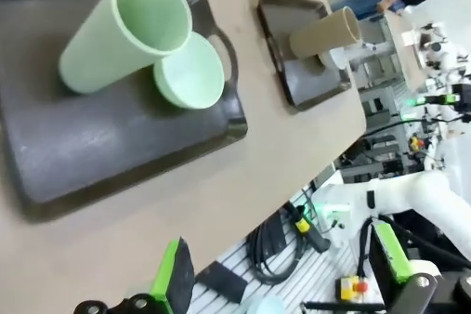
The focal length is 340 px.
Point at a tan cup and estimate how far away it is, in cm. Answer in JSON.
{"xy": [333, 31], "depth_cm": 72.4}
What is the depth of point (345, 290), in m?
1.001
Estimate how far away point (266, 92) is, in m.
0.690
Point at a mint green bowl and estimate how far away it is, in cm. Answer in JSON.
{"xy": [188, 75], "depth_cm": 46.1}
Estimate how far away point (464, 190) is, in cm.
208.2
